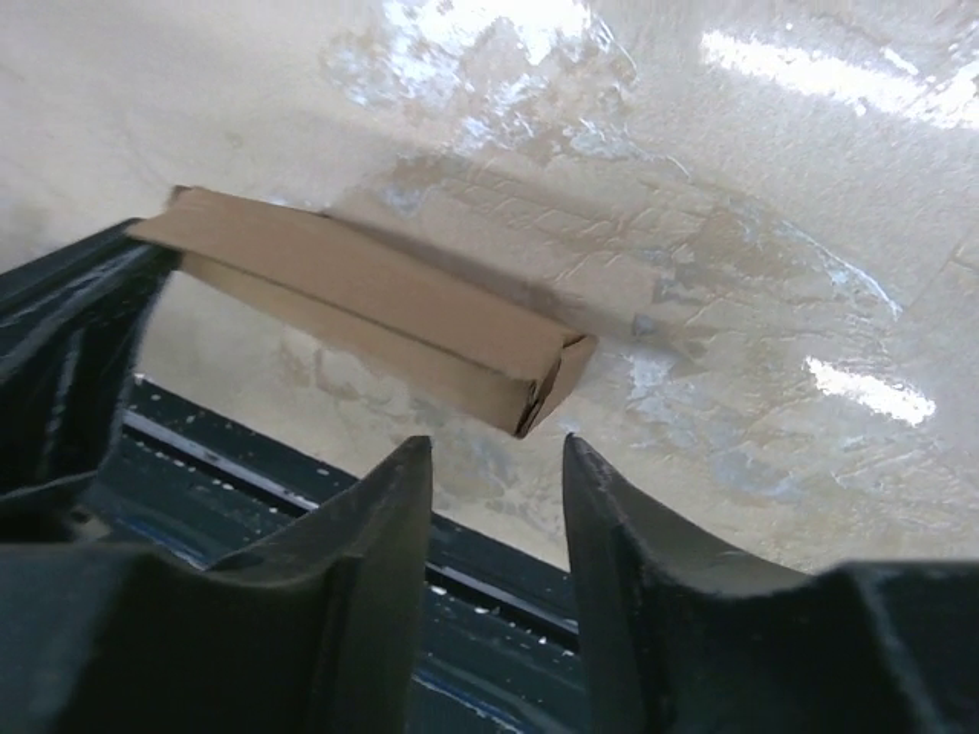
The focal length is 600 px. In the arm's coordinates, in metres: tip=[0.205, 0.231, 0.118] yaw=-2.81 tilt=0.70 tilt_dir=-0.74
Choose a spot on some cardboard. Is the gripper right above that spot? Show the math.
Cardboard: at (481, 352)
Where the gripper would land: (521, 424)
Offset right in the image ~ -0.008 m
Offset up in the image ~ 0.022 m
Image right, in the arm's axes = (cos(yaw), sin(yaw)) = (cos(-2.81), sin(-2.81)) = (-0.946, -0.326)
Image up, in the arm's axes = (-sin(yaw), cos(yaw)) = (0.326, -0.946)
Move = offset right * image right + offset up * image up = -0.008 * (-0.946, -0.326) + 0.022 * (0.326, -0.946) = (0.015, -0.018) m
Goal = tip + move = (0.205, 0.231) + (0.015, -0.018) = (0.220, 0.213) m
Length of the move = sqrt(0.015**2 + (-0.018)**2) = 0.023 m
Lined up (within 0.02 m)? 0.023 >= 0.02, so no
